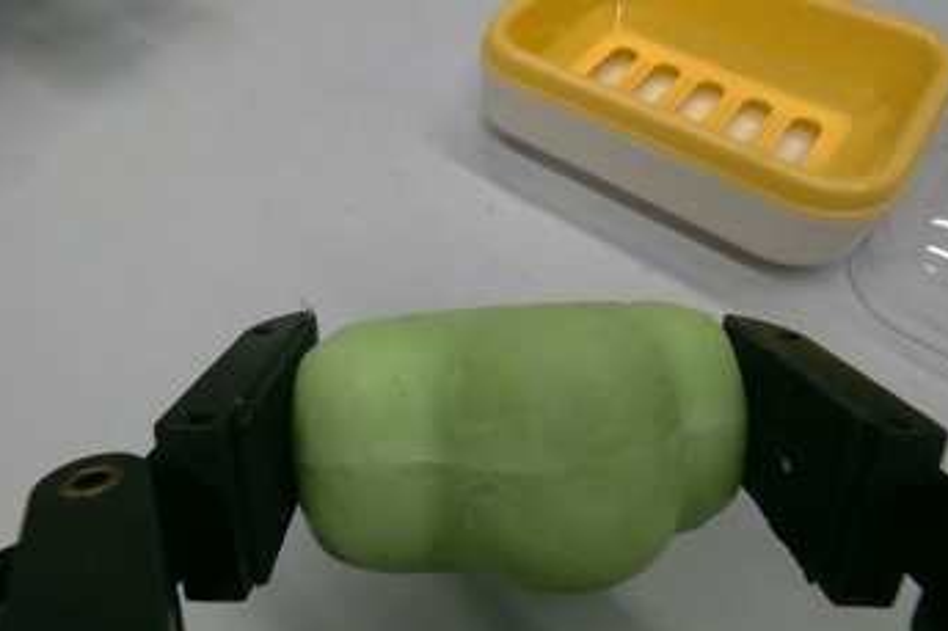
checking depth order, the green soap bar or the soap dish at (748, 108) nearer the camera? The green soap bar
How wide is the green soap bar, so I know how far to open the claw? About 34 mm
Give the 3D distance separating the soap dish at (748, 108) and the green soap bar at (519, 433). About 191 mm
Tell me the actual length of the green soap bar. About 62 mm
